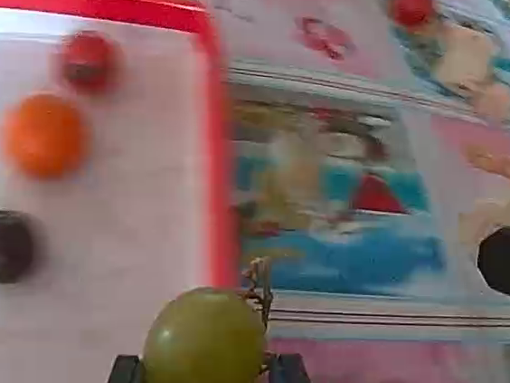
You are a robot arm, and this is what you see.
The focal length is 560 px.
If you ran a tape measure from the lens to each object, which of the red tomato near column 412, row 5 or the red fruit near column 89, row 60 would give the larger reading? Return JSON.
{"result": "the red tomato"}
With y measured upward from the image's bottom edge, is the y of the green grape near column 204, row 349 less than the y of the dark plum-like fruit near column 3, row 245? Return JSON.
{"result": "yes"}
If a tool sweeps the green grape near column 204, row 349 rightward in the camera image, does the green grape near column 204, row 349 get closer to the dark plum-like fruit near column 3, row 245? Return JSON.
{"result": "no"}
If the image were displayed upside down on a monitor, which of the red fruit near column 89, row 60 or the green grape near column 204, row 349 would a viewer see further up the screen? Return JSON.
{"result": "the green grape"}
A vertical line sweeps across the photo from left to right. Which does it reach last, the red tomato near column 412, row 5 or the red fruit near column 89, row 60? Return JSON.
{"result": "the red tomato"}
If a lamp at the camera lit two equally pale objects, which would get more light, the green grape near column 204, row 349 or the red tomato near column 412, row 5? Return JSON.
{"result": "the green grape"}
